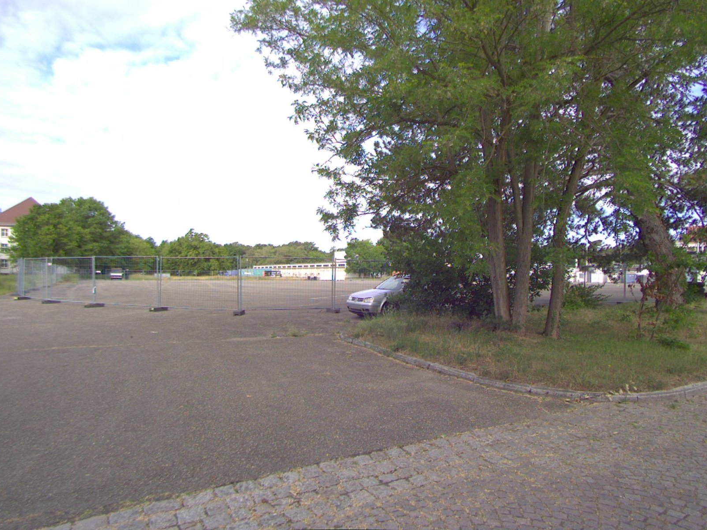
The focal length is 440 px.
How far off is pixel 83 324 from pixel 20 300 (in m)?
9.98

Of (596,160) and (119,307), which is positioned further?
(119,307)

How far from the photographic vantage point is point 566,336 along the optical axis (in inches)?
349

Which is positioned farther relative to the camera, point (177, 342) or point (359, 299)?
point (359, 299)

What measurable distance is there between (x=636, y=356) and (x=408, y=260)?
5.40 meters

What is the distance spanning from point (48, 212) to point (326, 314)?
69116 mm

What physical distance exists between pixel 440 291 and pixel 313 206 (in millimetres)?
3933

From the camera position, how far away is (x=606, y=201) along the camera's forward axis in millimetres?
6618

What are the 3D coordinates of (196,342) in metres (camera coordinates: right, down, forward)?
(-3.16, 1.51, 8.69)

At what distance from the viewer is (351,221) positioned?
11.4 metres

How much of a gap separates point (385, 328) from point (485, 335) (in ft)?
6.58

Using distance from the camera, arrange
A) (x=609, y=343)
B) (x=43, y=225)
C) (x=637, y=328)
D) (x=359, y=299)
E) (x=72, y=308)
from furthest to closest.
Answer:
(x=43, y=225) > (x=72, y=308) > (x=359, y=299) > (x=637, y=328) > (x=609, y=343)

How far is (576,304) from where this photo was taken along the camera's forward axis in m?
15.2

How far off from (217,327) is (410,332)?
5123 millimetres

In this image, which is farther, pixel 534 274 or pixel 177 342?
pixel 534 274

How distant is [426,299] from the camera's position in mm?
11630

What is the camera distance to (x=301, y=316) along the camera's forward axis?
13732 mm

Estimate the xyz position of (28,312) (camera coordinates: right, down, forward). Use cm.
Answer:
(-1031, 143, 1361)

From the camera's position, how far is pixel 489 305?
10585 millimetres

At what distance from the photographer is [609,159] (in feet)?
16.0

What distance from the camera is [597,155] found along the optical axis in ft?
16.9

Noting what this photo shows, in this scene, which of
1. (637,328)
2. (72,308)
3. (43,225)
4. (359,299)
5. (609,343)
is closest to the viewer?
(609,343)

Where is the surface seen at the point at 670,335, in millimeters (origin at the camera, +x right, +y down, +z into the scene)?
(6336, 1343, 8803)
